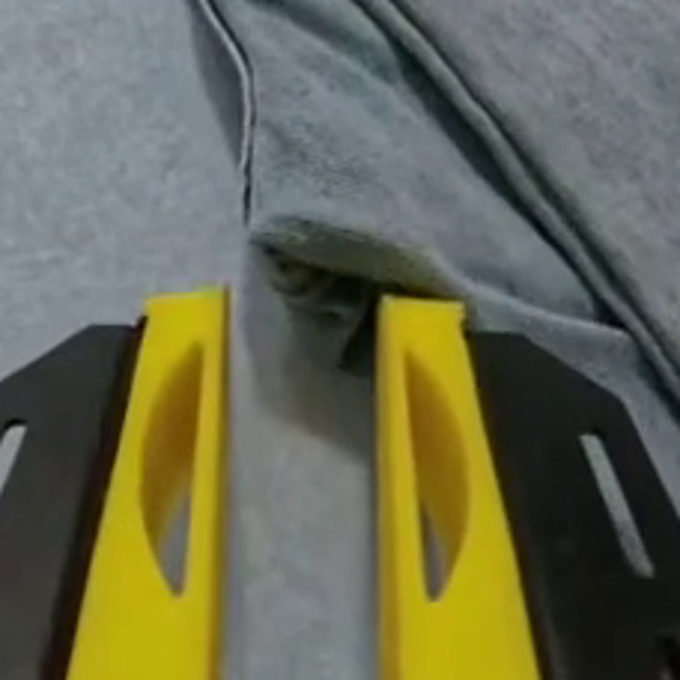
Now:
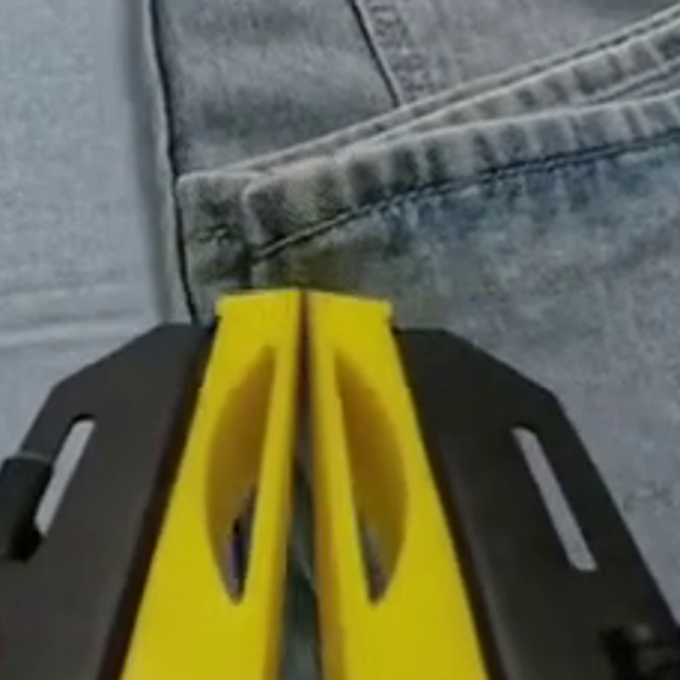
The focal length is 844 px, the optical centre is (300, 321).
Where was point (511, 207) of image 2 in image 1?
out of view
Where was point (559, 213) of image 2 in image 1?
out of view
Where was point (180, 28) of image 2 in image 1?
out of view
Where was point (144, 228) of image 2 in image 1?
out of view
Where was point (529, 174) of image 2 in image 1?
out of view
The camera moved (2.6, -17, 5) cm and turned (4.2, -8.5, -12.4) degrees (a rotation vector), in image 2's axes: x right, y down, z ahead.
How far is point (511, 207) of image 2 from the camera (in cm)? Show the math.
Same point in image 1: out of view, so can't triangulate
Depth ≈ 19.0 cm
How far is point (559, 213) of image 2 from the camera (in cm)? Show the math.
Same point in image 1: out of view, so can't triangulate
Depth ≈ 19.3 cm
